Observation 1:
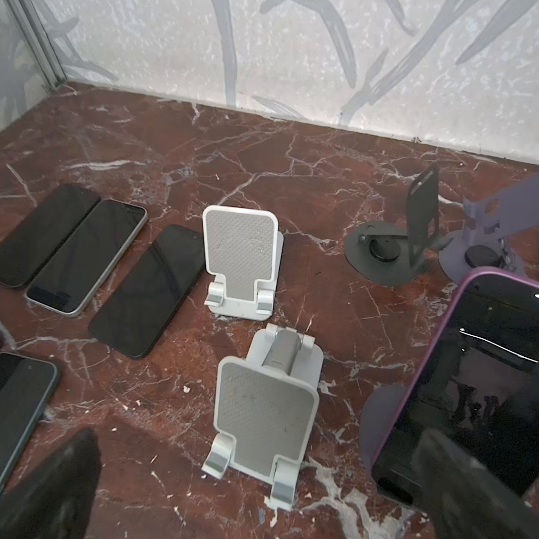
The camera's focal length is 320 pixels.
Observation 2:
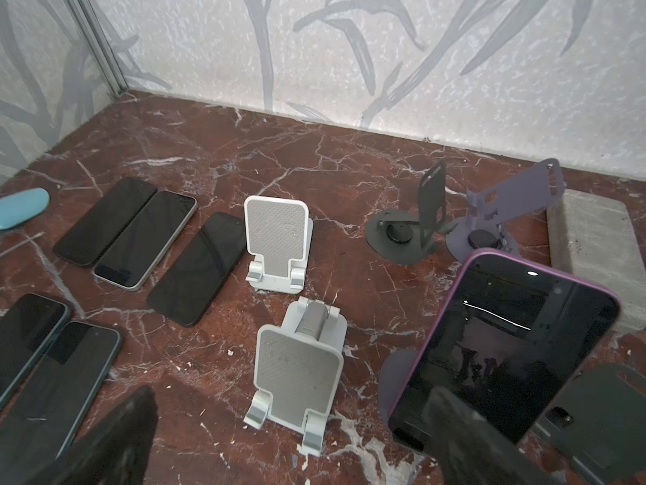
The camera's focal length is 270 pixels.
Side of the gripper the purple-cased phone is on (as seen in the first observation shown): right
